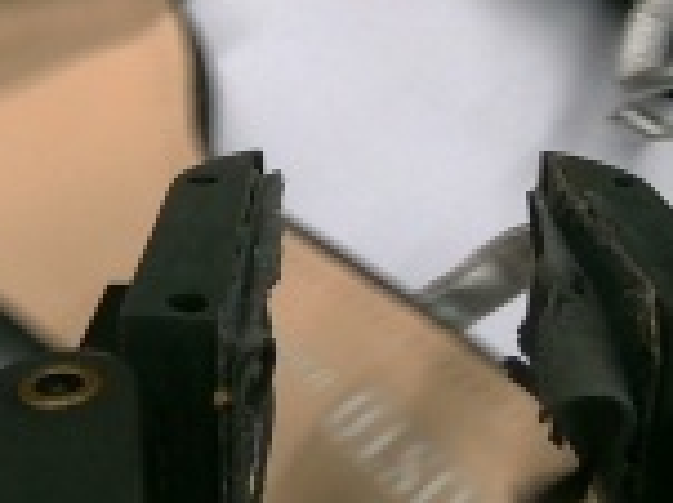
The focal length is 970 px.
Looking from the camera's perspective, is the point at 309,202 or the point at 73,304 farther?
the point at 309,202

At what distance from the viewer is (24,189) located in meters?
0.177

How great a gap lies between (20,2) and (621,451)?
16.1 cm

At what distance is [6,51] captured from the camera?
19.1cm

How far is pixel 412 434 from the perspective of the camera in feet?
0.447

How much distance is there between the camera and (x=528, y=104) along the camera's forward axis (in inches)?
9.80

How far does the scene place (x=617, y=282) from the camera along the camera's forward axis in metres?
0.087

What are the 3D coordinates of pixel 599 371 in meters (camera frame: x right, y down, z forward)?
(0.023, 0.010, 0.085)

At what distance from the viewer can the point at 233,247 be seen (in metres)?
0.087

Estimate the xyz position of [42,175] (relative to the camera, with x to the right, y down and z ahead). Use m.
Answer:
(-0.055, -0.014, 0.179)

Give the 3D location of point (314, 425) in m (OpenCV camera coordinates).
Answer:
(-0.003, 0.024, 0.136)

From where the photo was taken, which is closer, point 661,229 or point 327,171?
point 661,229

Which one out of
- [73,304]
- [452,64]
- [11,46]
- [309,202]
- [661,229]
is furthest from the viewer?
[452,64]

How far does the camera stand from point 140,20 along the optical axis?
0.204m

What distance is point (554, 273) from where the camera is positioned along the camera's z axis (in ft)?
0.337

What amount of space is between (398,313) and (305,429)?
0.078 feet

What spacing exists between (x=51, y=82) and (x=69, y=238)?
37 millimetres

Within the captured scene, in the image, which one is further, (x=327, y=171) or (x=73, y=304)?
(x=327, y=171)

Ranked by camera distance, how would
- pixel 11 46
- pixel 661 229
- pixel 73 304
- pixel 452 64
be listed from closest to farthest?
pixel 661 229, pixel 73 304, pixel 11 46, pixel 452 64

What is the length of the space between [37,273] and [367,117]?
9.5 cm

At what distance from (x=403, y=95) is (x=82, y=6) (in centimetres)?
8.2

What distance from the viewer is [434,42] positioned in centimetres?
25.3

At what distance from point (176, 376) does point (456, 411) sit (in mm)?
69
